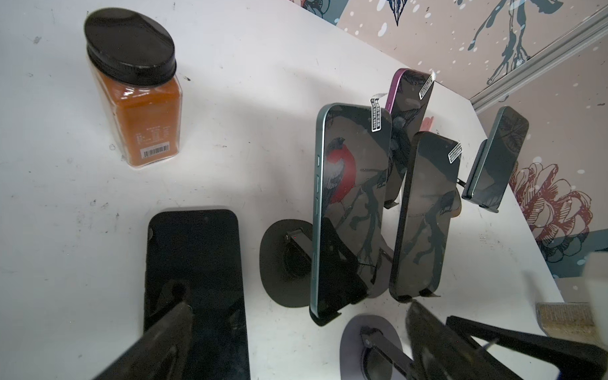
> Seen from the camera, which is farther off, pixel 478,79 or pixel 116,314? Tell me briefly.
Pixel 478,79 is the more distant one.
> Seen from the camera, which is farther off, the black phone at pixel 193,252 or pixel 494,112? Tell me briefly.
Pixel 494,112 is the more distant one.
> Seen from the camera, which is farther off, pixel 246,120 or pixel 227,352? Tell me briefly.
Pixel 246,120 is the more distant one.
